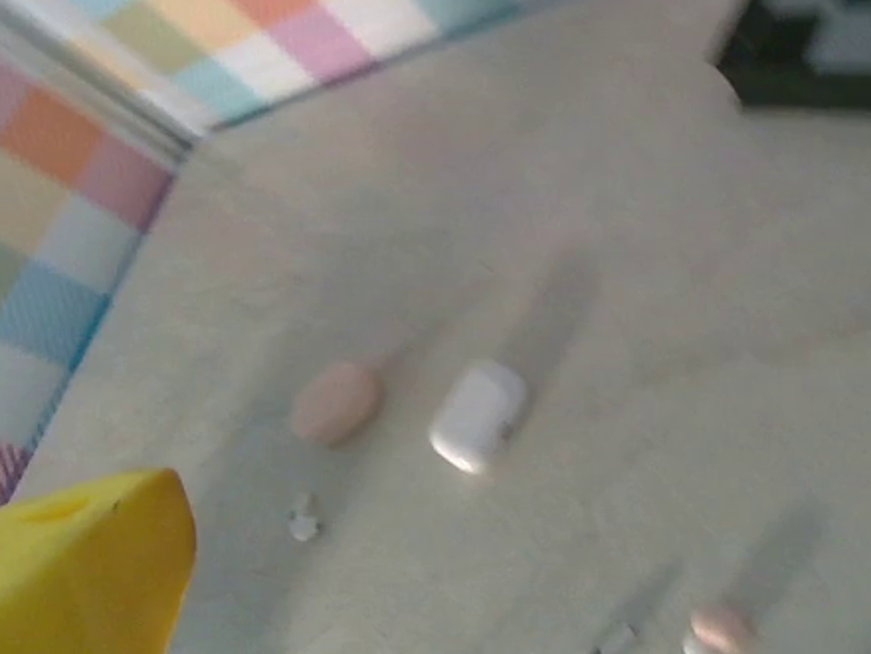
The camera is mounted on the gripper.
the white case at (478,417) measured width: 4 centimeters
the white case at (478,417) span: 6 centimeters
